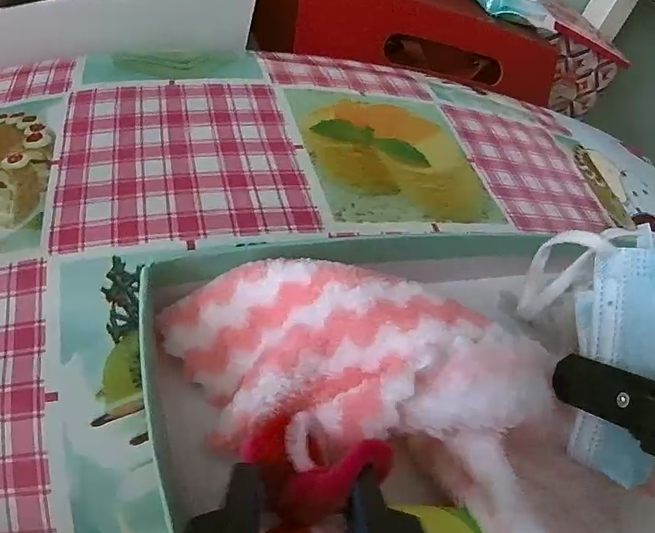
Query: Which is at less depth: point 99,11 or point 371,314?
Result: Point 371,314
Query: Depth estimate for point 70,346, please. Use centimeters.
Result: ~14.2 cm
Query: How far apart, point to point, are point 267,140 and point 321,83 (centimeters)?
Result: ~7.7 cm
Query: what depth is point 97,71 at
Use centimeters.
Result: ~23.8 cm
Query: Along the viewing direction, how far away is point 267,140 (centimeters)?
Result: ~23.5 cm
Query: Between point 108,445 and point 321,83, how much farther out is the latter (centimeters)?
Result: ~15.8 cm
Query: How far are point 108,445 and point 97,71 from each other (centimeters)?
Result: ~22.3 cm
